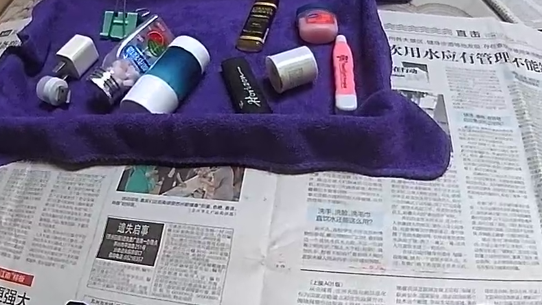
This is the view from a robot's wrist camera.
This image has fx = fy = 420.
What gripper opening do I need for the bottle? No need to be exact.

Roughly 3 cm

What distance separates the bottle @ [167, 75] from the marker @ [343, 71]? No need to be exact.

Roughly 13 cm

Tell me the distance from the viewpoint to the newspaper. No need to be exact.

Roughly 25 cm

